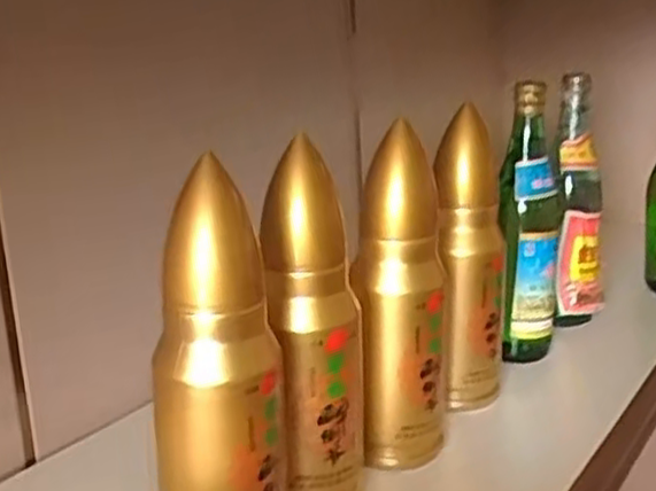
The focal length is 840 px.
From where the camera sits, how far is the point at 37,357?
96.8cm

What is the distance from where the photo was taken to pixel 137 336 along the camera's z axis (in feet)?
3.488

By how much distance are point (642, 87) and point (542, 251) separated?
55.0 centimetres

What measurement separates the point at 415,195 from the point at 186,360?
8.83 inches

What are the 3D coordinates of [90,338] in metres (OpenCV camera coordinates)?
(-0.286, 0.113, 1.002)

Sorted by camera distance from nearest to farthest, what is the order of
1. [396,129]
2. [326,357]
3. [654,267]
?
1. [326,357]
2. [396,129]
3. [654,267]

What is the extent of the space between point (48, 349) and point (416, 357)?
1.776 feet

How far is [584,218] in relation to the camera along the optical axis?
0.831 metres

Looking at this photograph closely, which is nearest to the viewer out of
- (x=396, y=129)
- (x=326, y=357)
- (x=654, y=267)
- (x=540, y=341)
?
(x=326, y=357)

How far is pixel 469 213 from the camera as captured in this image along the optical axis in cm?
65.6

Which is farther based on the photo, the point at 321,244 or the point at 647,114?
the point at 647,114

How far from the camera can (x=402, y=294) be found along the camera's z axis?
57.5 centimetres

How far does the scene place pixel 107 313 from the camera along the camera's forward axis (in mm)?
1004

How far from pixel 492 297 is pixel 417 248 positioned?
0.129 metres

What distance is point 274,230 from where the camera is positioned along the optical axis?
52.7cm

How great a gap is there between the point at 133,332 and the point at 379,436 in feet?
1.780

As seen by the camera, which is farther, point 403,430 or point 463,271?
point 463,271

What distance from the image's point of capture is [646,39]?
1189mm

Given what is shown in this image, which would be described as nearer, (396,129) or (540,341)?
(396,129)

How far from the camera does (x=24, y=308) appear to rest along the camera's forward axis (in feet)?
2.987

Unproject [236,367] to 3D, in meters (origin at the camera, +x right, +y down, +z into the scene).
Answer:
(-0.048, 0.064, 0.438)

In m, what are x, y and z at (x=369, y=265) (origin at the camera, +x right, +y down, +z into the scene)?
(0.028, 0.014, 0.572)

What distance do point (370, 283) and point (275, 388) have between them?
13.7 cm
